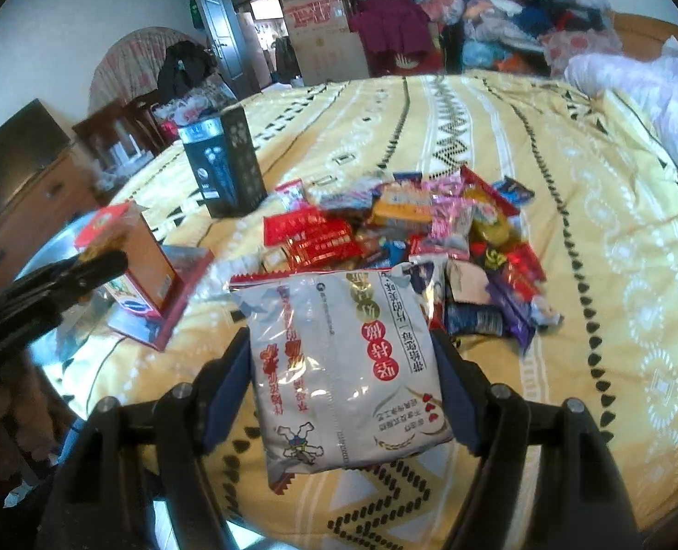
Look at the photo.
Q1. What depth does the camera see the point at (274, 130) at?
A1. 0.757 m

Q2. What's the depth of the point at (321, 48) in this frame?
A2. 1.263 m

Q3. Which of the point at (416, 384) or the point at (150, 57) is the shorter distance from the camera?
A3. The point at (416, 384)

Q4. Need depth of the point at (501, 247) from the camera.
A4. 0.284 m

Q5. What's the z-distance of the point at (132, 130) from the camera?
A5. 1.377 m

